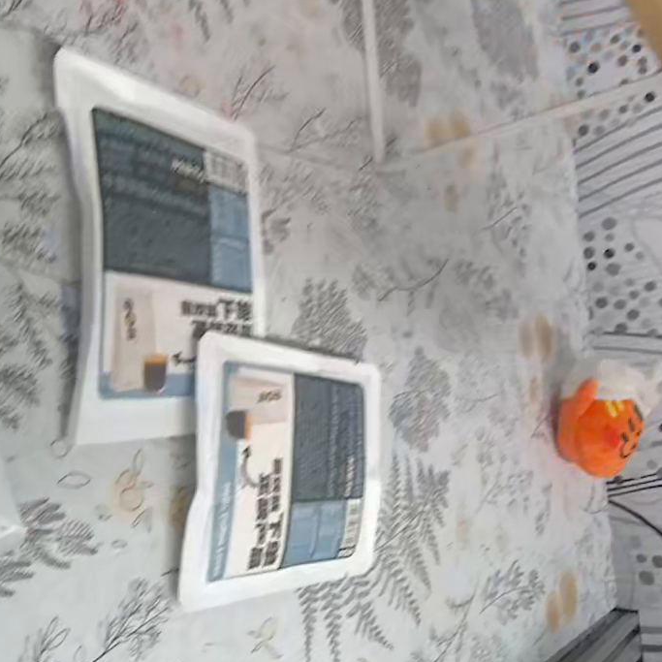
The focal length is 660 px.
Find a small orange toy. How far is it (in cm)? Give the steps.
Location: (600, 425)
Opposite edges: (559, 409), (634, 449)
Size in pixels = √((634 − 559)² + (449 − 409)²) = 85 px
Actual size ≈ 6.7 cm
Distance from the camera = focal length × actual size ÷ size in pixels = 660 × 6.7 ÷ 85 = 52.0 cm
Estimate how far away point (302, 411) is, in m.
0.287
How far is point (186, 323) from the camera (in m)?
0.246
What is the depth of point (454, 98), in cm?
47.9
